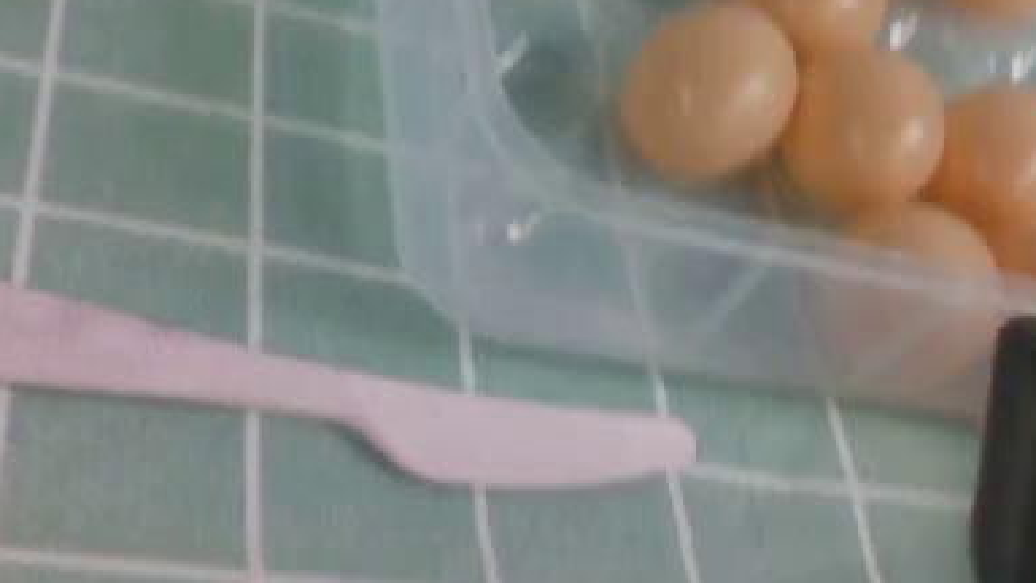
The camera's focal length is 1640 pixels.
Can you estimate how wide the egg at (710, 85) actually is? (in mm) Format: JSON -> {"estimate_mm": 48}
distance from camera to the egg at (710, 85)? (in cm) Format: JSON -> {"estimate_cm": 39.6}
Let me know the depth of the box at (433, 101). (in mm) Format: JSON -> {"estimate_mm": 351}
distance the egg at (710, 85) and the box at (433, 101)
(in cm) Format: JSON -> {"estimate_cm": 7.9}
